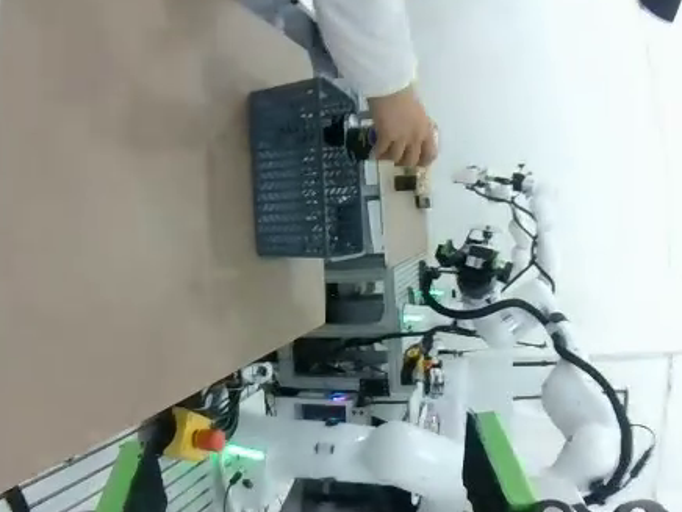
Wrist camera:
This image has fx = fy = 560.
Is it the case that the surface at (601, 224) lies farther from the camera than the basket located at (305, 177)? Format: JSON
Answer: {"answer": true}
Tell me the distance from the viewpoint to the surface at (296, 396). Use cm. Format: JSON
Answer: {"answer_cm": 313.1}
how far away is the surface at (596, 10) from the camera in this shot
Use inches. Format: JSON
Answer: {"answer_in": 151.7}
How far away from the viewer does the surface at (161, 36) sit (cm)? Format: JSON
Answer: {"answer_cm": 67.0}
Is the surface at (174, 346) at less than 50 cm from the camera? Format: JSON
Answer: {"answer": false}
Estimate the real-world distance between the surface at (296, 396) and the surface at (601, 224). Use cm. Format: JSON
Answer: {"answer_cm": 256.7}
